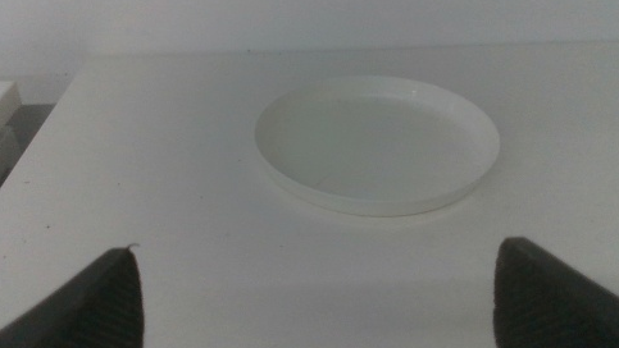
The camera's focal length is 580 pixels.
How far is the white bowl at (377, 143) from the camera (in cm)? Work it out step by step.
Real size ≈ 17.9 cm
Edges: (256, 146), (500, 146)
Apparent size = 500 - 256 = 244 px
Distance = focal length · real size / apparent size = 580 · 17.9 / 244 = 42.5 cm
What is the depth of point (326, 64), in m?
0.59
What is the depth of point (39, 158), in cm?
45.4
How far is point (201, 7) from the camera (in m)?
0.60
